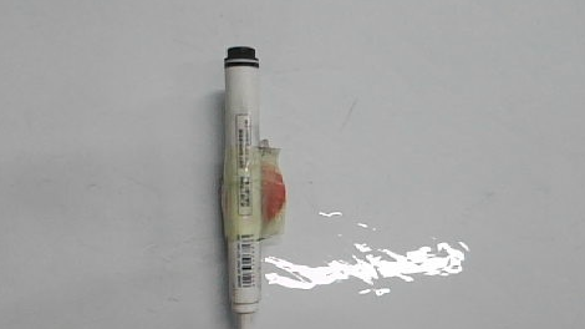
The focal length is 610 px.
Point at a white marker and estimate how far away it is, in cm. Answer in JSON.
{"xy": [243, 165], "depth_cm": 26.4}
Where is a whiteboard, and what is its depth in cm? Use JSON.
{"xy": [469, 127], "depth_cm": 29.9}
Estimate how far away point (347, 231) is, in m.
0.30
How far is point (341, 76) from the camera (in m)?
0.29
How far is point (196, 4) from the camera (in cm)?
28.6
